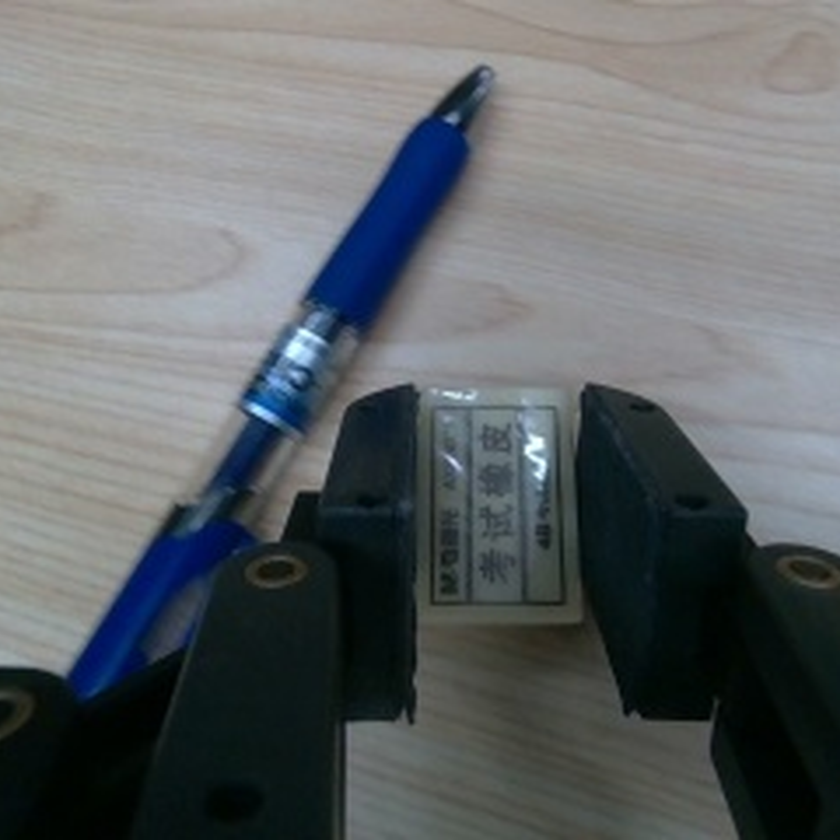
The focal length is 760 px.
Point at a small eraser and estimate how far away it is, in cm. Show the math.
Position in the image: (498, 488)
Opposite edges: (498, 390), (498, 621)
Span in the image = 621 - 390 = 231 px
Actual span ≈ 2.9 cm
Distance = focal length × actual span / span in the image = 760 × 2.9 / 231 = 9.5 cm
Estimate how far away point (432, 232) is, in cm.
13.2
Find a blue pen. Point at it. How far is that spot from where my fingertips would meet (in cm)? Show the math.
Where the fingertips would meet: at (482, 463), depth ≈ 11.2 cm
Blue pen: at (141, 631), depth ≈ 10.7 cm
Ahead = object depth - fingertip depth = 10.7 - 11.2 = -0.5 cm
Right of the fingertips ≈ -4.9 cm
Down from the fingertips ≈ 2.4 cm
Straight-line distance = √(ahead² + right² + down²) = √((-0.5)² + (-4.9)² + 2.4²) = 5.5 cm
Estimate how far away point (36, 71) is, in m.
0.156
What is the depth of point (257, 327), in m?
0.131
